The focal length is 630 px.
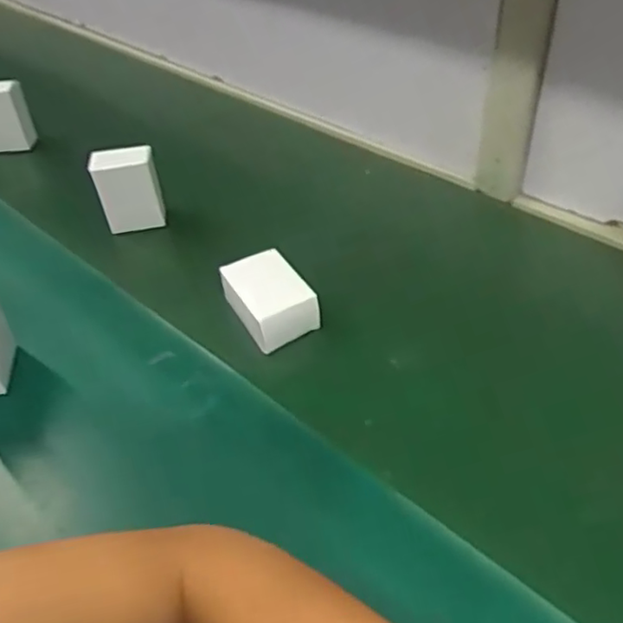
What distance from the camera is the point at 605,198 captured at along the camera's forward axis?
731 millimetres

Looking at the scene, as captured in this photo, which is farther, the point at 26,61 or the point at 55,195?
the point at 26,61

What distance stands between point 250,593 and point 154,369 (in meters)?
0.32

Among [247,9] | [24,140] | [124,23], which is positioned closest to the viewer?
[24,140]

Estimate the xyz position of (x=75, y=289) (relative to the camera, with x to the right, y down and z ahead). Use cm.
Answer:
(-25.6, -2.4, 68.7)

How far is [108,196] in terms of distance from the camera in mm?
749

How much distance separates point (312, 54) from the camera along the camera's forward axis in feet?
3.90

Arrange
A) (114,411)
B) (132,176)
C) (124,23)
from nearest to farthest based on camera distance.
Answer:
(114,411) < (132,176) < (124,23)

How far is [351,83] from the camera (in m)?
1.27

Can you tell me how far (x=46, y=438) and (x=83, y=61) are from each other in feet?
3.05

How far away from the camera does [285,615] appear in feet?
1.02

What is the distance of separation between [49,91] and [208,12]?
15.14 inches

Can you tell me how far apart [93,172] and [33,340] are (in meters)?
0.21

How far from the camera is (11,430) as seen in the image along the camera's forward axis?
569 millimetres

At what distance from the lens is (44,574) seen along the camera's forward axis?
29.9cm

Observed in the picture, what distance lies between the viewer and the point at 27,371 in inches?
24.08

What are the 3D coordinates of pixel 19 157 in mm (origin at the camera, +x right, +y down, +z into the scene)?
(-442, -233, 957)

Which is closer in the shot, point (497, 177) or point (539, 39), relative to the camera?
point (539, 39)

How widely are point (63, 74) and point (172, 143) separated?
0.45 meters

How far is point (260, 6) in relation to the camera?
1098 mm

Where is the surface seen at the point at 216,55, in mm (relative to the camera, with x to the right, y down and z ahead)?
(-191, -516, 1274)

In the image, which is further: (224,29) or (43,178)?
(224,29)

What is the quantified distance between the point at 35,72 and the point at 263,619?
1.34m
